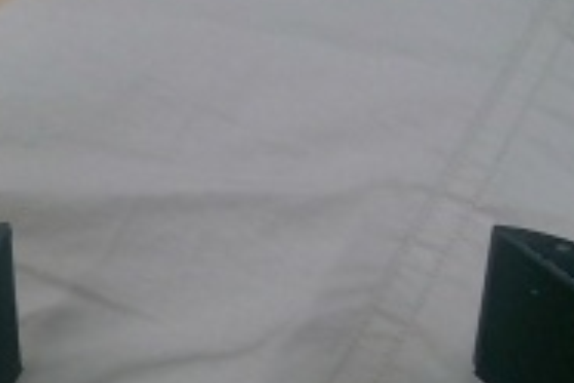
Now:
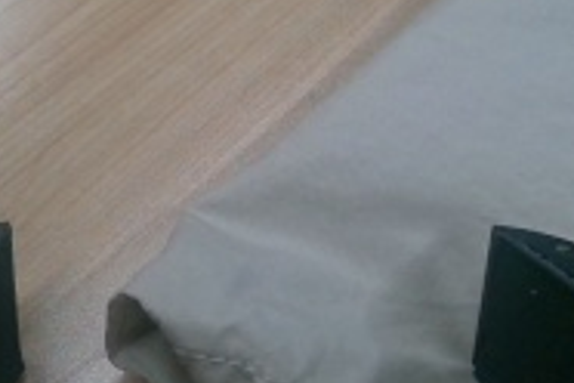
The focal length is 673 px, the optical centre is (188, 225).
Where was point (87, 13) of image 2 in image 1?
out of view
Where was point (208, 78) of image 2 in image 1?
out of view
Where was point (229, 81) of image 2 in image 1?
out of view
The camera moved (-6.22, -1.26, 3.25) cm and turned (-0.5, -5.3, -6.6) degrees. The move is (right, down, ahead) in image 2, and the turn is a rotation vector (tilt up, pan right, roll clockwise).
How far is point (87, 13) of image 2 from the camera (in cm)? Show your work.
Match in image 1: out of view, so can't triangulate
Depth ≈ 14.3 cm
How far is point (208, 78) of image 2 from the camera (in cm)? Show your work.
Match in image 1: out of view, so can't triangulate
Depth ≈ 13.4 cm
